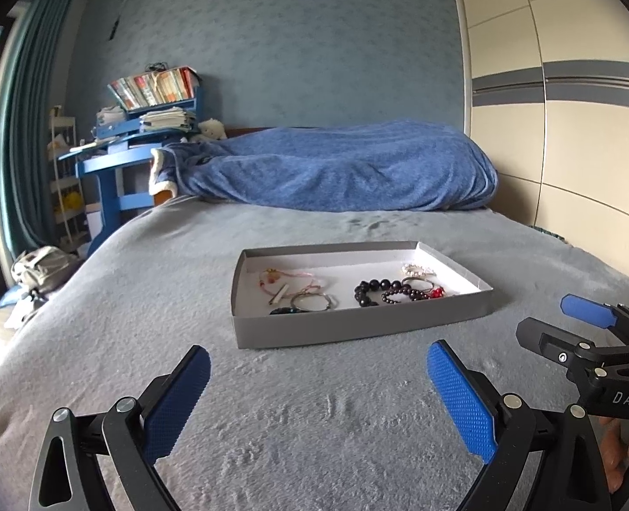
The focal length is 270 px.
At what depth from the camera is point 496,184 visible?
0.902 metres

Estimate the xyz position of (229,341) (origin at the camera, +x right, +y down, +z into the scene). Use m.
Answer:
(-0.083, 0.083, 0.243)

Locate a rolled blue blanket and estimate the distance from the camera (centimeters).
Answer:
(342, 169), 94.5 centimeters

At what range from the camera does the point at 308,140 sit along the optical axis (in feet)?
3.661

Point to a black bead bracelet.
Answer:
[373, 288]

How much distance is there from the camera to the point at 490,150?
1.516 meters

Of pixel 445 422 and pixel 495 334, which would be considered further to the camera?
pixel 495 334

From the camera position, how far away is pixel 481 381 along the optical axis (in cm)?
7.2

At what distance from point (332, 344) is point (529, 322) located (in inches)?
6.83

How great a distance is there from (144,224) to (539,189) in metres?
1.811

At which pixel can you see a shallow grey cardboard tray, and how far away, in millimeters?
[354,323], 239 millimeters

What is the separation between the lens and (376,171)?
38.38 inches

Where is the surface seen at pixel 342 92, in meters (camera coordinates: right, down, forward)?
(0.178, -1.088, 1.565)

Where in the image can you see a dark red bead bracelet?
(408, 291)

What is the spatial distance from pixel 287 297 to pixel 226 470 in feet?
0.730

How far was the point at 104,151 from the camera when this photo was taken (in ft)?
3.555

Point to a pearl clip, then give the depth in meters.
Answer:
(417, 269), 0.408 meters

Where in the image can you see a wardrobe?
[582, 112]

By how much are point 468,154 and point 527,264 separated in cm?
66.5

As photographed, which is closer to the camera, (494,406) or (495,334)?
(494,406)

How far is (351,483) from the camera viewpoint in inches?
4.51

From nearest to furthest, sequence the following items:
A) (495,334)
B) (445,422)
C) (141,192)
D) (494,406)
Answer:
1. (494,406)
2. (445,422)
3. (495,334)
4. (141,192)

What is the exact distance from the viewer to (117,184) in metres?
1.484
